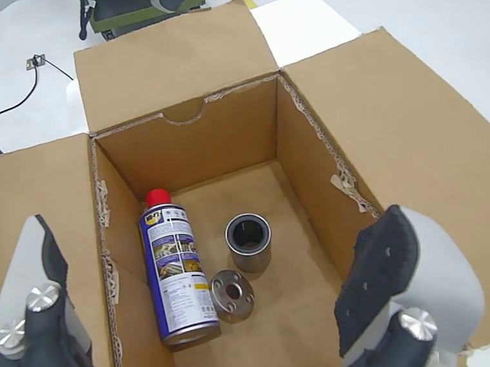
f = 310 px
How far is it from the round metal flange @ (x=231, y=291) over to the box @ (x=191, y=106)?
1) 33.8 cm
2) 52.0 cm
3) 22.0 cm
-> 3)
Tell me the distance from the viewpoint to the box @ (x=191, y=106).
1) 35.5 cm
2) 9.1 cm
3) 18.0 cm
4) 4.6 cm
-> 1)
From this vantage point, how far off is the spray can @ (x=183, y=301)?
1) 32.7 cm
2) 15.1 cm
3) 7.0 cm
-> 1)
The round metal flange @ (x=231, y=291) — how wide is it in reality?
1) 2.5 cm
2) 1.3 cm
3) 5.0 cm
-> 3)
